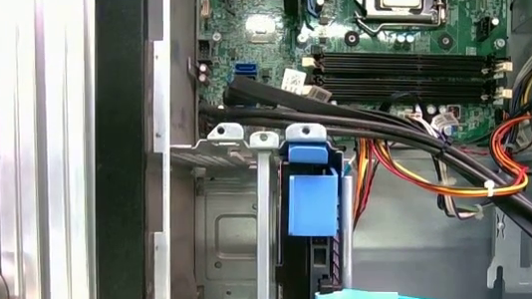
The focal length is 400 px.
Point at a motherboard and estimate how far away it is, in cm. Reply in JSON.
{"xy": [377, 29], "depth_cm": 30.7}
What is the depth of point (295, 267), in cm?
17.4
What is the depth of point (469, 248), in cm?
33.3
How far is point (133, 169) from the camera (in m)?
0.150
